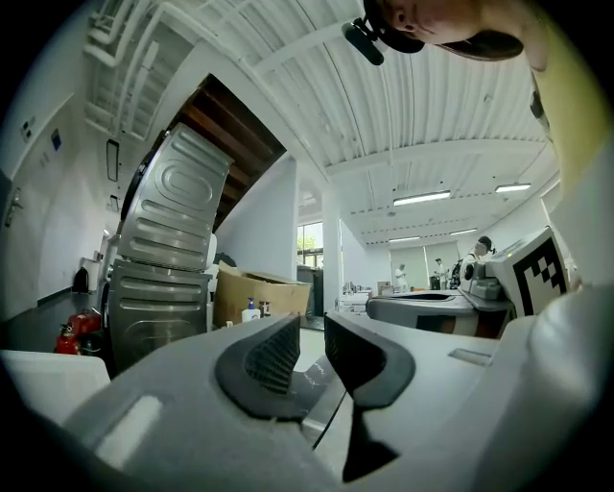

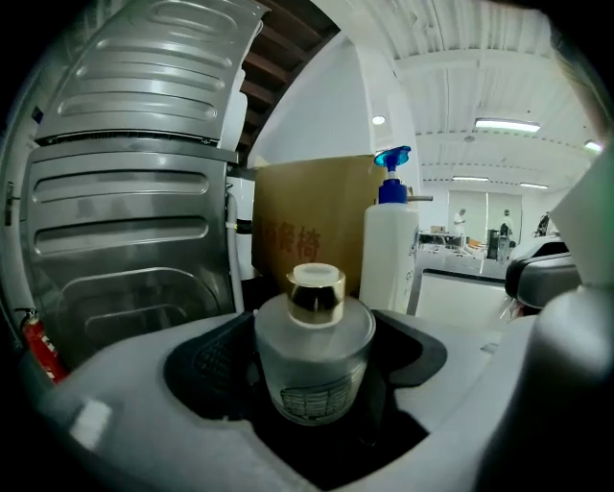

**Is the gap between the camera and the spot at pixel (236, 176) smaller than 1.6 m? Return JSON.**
{"result": true}

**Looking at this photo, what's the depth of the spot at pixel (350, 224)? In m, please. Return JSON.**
{"result_m": 0.3}

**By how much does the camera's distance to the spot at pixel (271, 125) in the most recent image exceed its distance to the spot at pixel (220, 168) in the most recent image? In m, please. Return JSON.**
{"result_m": 1.2}

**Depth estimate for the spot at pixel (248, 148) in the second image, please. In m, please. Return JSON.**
{"result_m": 1.6}

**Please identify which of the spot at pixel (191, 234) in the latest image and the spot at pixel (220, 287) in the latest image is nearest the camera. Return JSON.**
{"result": "spot at pixel (191, 234) in the latest image"}

